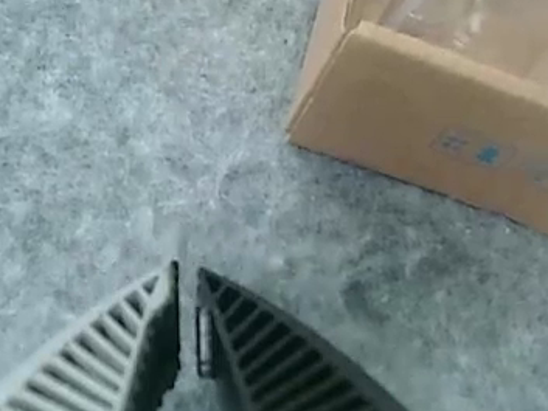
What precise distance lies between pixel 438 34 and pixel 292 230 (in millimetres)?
83

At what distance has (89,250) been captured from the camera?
0.161 metres

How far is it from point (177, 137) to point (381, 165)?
0.052 meters

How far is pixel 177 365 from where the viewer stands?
0.132m

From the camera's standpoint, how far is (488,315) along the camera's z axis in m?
0.177

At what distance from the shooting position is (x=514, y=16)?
0.724ft

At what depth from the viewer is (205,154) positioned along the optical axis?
17.7 centimetres

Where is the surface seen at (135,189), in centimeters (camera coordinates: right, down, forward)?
(-3.4, -0.4, 16.9)

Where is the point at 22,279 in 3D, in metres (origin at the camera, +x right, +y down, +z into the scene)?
(-0.056, 0.017, 0.155)

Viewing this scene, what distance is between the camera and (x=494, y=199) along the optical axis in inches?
7.05

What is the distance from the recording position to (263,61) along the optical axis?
0.191 metres

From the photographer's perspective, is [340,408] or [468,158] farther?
[468,158]

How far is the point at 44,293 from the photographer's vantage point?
0.155 metres

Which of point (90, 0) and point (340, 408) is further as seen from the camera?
point (90, 0)

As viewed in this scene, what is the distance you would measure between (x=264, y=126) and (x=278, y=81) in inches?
0.59

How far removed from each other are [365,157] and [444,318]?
0.044m

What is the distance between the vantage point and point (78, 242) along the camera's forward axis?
16.1 cm

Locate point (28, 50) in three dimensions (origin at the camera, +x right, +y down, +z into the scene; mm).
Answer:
(-63, -40, 177)

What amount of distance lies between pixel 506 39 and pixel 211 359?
0.150m

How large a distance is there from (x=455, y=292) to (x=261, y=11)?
94 mm

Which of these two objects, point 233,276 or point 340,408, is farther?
point 233,276
